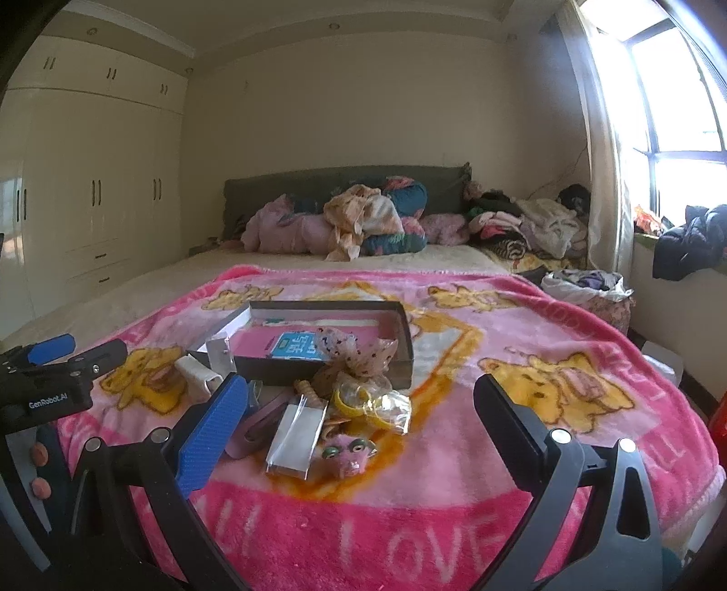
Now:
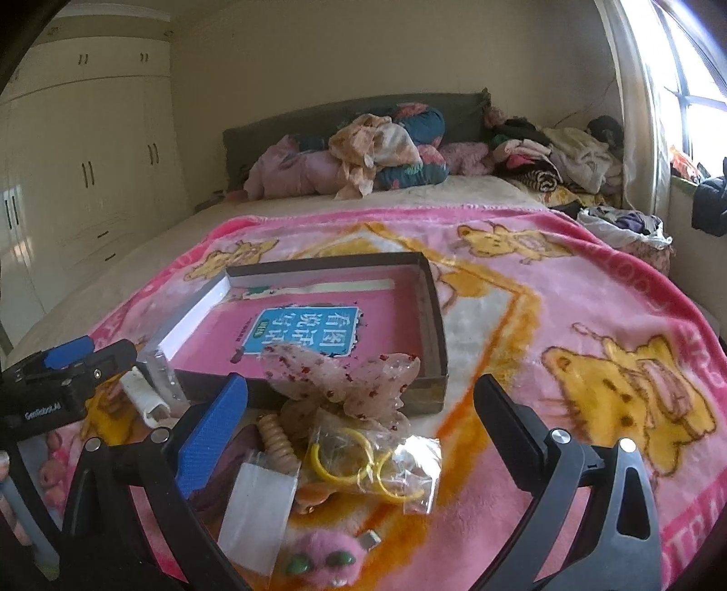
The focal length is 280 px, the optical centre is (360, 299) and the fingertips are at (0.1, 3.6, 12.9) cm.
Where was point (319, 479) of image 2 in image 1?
[338, 412]
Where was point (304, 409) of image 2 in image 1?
[330, 372]
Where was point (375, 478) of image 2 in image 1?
[373, 409]
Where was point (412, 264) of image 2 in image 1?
[392, 310]
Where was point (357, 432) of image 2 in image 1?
[361, 386]
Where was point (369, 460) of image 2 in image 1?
[369, 399]
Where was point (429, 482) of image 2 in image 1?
[404, 416]
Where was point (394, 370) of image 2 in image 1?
[384, 343]
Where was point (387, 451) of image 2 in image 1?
[378, 397]
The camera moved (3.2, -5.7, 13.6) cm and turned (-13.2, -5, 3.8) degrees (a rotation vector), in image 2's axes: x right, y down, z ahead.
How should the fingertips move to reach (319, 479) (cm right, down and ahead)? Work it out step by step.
Match in image 1: (338, 412)
Lens distortion: too large to triangulate
Estimated depth: about 13.5 cm
Right of the camera: about -2.4 cm
Down from the camera: about 10.4 cm
Offset = (right, down, depth) - fingertips = (-2.4, 10.4, 13.5) - (0.1, 3.6, 12.9) = (-2.5, 6.8, 0.6) cm
Between the fingers? no
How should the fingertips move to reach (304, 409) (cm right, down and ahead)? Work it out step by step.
Match in image 1: (330, 372)
Lens distortion: small
Corrected for the turn = (330, 372) rotated by (13.2, 5, -3.8) degrees = (358, 307)
Parallax in y = 307 - 409 = -102 px
Pixels from centre = 307 - 299 = 8 px
Depth = (focal length * move down - pixels from centre * move ahead) / parallax = (280 * (-5.7) - 8 * 13.6) / (-102) = (-1596 - 108.8) / (-102) = -1704.8 / (-102) = 16.7 cm
Right of the camera: about -3.7 cm
Down from the camera: about 7.1 cm
Offset = (right, down, depth) - fingertips = (-3.7, 7.1, 16.7) - (0.1, 3.6, 12.9) = (-3.8, 3.5, 3.8) cm
Between the fingers? no
